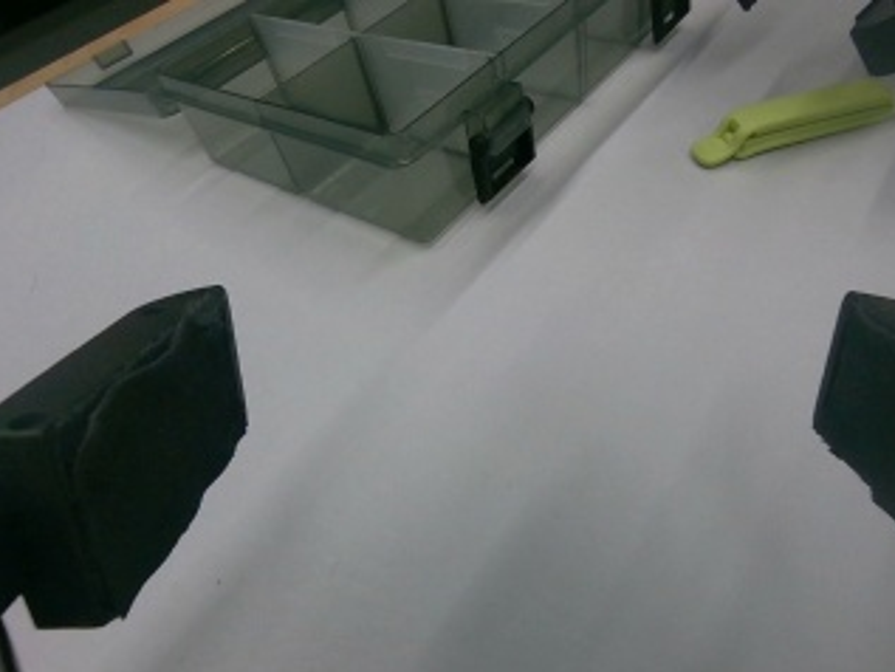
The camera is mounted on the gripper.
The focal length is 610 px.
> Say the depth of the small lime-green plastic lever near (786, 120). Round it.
Approximately 19 cm.
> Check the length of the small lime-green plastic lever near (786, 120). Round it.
My estimate is 6 cm.
